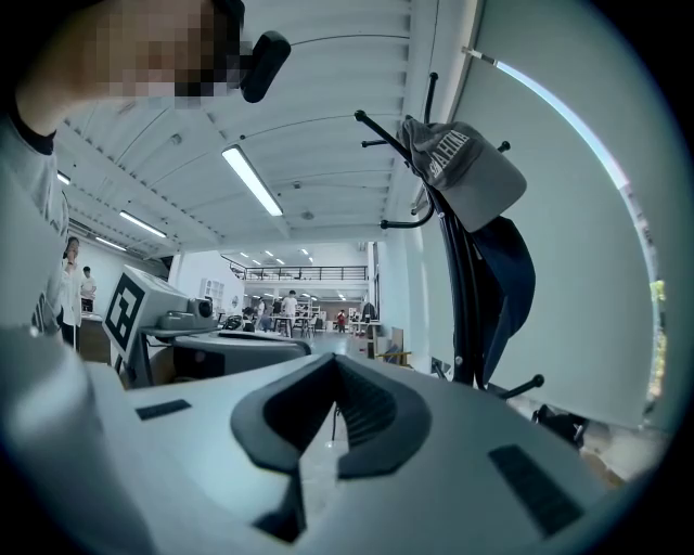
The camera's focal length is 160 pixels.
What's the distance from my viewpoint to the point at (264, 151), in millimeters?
about 1477 millimeters
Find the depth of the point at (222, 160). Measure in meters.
about 1.495 meters
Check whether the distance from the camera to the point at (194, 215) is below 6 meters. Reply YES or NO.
YES
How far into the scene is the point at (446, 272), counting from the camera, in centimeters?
about 129.6 centimeters
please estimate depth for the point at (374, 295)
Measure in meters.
about 3.138 meters
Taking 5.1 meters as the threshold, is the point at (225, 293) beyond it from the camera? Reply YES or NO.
NO
